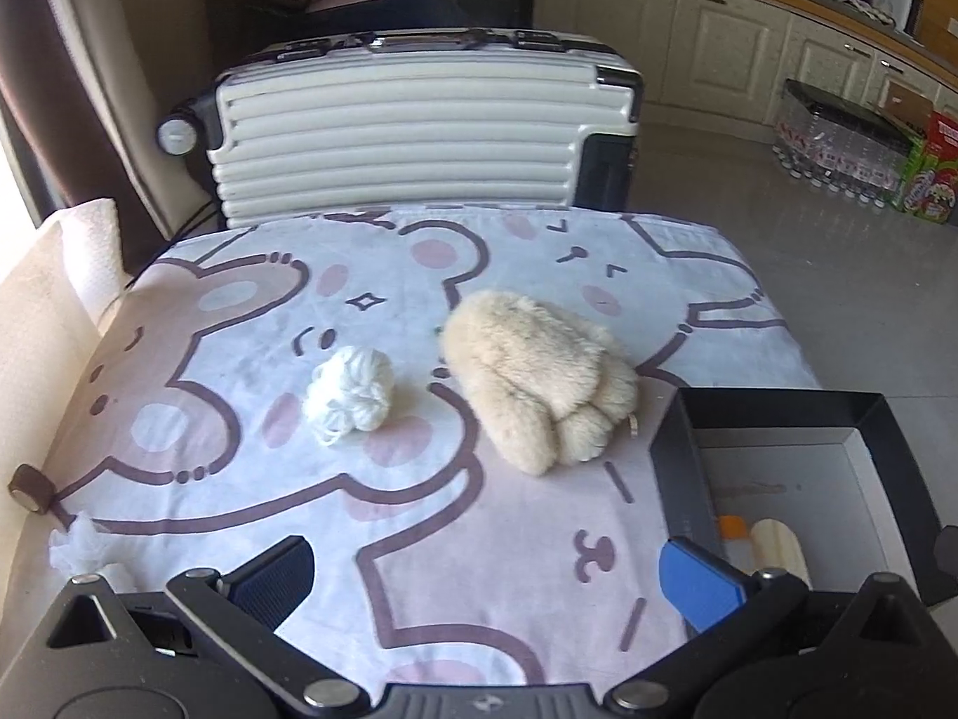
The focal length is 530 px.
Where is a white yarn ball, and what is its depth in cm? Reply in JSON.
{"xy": [350, 391], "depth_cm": 35.8}
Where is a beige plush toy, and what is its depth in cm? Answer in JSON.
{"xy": [544, 376], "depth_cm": 34.6}
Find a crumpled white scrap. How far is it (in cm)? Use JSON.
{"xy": [78, 542], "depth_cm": 27.3}
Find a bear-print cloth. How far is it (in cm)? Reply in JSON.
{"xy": [207, 440], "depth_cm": 37.8}
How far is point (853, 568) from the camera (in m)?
0.320
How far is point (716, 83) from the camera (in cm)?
114.7
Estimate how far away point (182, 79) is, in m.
0.489
